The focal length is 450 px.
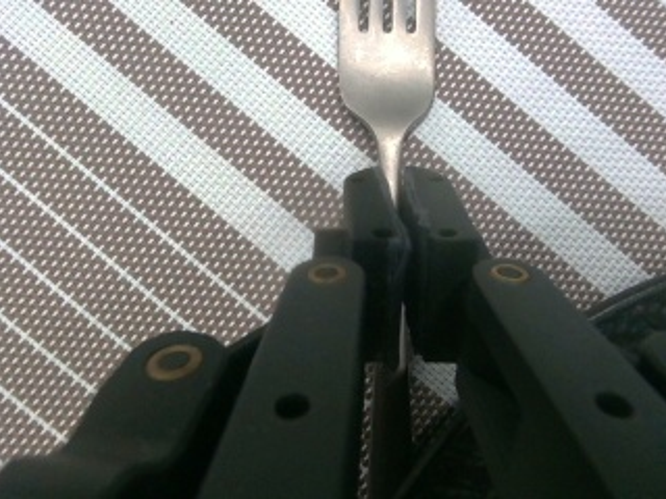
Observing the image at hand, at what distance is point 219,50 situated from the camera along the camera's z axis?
4.40 inches

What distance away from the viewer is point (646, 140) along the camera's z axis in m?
0.11

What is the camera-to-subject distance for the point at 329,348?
62 mm

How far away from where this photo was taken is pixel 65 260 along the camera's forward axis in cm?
11.1

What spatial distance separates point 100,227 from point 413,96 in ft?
0.26

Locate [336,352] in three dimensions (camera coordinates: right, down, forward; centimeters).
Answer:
(0.1, 1.4, 6.1)

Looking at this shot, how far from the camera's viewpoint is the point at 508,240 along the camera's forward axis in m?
0.11

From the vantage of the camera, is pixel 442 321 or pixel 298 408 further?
pixel 442 321

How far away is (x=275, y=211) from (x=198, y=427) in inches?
2.46

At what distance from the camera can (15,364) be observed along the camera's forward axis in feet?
0.36

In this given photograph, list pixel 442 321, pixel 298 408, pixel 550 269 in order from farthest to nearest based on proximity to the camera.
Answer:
1. pixel 550 269
2. pixel 442 321
3. pixel 298 408

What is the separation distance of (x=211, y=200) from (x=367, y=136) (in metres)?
0.04

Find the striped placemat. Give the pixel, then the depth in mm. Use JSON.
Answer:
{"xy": [111, 169], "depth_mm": 111}

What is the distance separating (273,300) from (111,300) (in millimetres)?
38

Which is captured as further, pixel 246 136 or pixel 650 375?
pixel 246 136

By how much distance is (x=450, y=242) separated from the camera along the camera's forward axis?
0.08 metres

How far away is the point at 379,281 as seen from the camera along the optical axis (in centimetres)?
8.5

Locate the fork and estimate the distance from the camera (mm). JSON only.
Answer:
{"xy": [386, 63], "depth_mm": 100}

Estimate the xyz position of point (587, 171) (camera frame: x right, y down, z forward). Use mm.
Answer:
(64, -20, 108)
